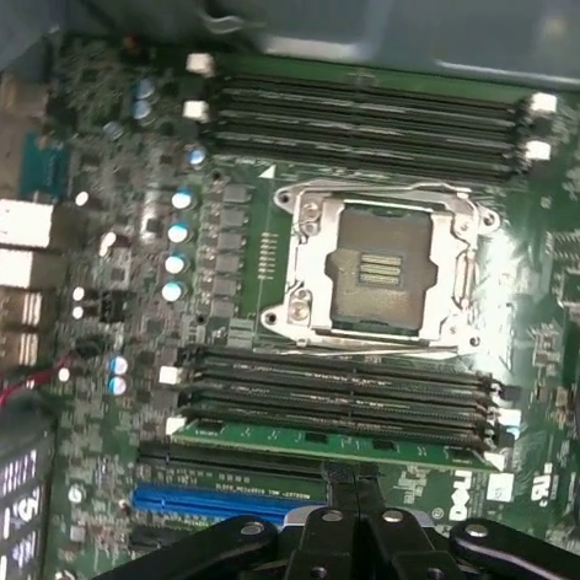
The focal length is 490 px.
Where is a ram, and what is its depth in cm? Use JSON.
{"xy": [329, 438], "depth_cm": 21.4}
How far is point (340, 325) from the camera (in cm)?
22.1
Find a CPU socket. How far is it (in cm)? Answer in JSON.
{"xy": [377, 273], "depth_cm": 22.0}
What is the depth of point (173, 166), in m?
0.22
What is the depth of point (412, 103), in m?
0.22
